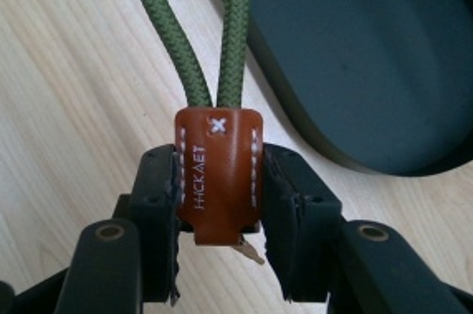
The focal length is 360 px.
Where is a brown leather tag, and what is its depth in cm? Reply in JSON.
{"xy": [219, 133], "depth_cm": 9.0}
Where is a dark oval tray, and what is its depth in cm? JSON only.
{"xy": [394, 43], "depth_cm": 24.1}
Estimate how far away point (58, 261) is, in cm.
22.5
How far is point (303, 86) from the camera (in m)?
0.237
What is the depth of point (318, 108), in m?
0.237
